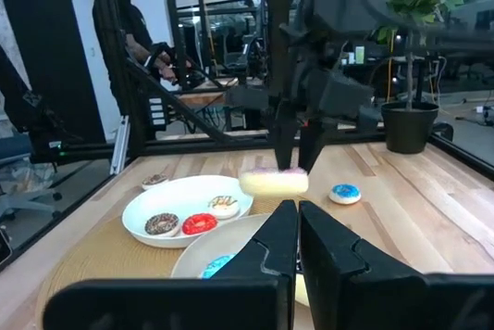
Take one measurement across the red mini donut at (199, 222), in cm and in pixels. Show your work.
Real size ≈ 4.6 cm
Edge pixels: (182, 227), (216, 219)
Size in the image = sqrt((216 - 182)^2 + (227 - 219)^2) = 35 px
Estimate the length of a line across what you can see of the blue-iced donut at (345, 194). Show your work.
Real size ≈ 4.8 cm
Edge pixels: (329, 194), (360, 194)
Size in the image = 360 - 329 = 31 px
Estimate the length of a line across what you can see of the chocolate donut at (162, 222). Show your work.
Real size ≈ 4.7 cm
Edge pixels: (145, 224), (178, 224)
Size in the image = 178 - 145 = 33 px
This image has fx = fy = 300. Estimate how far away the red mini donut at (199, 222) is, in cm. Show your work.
Distance from the camera = focal length * real size / size in the image = 300 * 4.6 / 35 = 39.4 cm
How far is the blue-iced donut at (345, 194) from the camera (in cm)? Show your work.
Distance from the camera = focal length * real size / size in the image = 300 * 4.8 / 31 = 46.5 cm
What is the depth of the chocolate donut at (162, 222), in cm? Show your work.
Distance from the camera = focal length * real size / size in the image = 300 * 4.7 / 33 = 42.7 cm
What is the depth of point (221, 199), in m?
0.463
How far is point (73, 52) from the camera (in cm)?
207.1
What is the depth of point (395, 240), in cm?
38.0
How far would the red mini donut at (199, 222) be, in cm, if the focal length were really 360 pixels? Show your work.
Distance from the camera = focal length * real size / size in the image = 360 * 4.6 / 35 = 47.3 cm
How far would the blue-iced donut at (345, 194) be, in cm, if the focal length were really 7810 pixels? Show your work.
Distance from the camera = focal length * real size / size in the image = 7810 * 4.8 / 31 = 1209.3 cm
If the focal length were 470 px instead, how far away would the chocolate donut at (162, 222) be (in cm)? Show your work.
Distance from the camera = focal length * real size / size in the image = 470 * 4.7 / 33 = 66.9 cm
